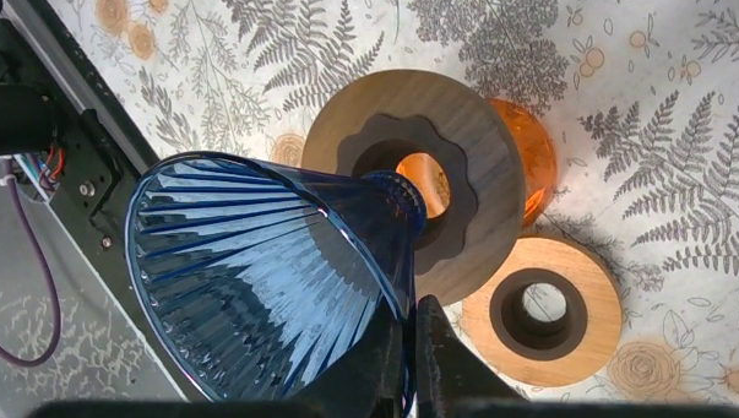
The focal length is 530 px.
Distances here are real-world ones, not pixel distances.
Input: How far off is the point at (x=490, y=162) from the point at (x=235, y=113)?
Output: approx. 0.291 m
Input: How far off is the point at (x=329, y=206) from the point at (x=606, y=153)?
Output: approx. 0.240 m
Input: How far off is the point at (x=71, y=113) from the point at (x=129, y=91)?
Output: approx. 0.078 m
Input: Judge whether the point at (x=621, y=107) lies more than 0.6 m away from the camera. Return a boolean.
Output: false
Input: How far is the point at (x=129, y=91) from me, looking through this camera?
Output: approx. 0.492 m
